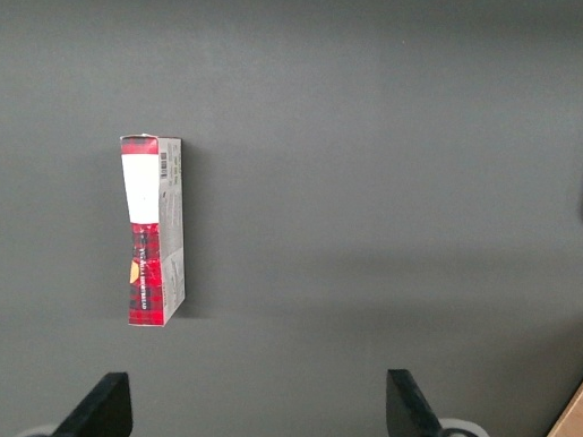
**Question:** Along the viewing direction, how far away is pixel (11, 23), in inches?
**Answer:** 20.1in.

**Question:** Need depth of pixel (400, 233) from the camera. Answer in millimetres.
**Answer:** 557mm.

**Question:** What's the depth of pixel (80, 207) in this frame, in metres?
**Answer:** 0.548m.

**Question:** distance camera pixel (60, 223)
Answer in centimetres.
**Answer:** 55.2cm.

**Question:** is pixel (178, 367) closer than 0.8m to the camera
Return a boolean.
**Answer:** True

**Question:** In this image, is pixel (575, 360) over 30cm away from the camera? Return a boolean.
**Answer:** True

